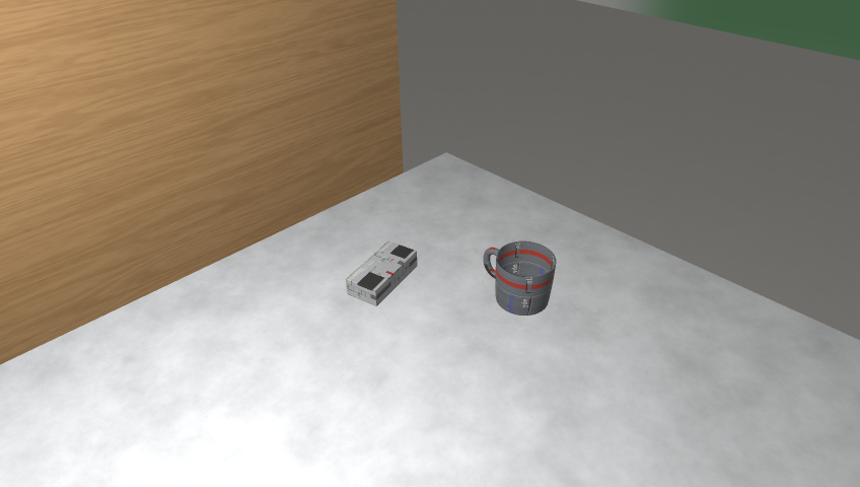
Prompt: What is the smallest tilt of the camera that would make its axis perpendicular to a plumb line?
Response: 36 deg

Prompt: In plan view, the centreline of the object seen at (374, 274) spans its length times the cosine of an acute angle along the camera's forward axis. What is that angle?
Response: 32 deg

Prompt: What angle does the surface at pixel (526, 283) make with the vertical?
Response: 1 deg

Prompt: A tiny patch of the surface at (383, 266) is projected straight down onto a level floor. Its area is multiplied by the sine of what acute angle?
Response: 90 deg

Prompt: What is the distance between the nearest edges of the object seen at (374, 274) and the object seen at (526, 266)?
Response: 10.0 cm

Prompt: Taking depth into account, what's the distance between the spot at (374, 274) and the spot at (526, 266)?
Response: 21.4 cm

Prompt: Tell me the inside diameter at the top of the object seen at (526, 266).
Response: 7.6 cm

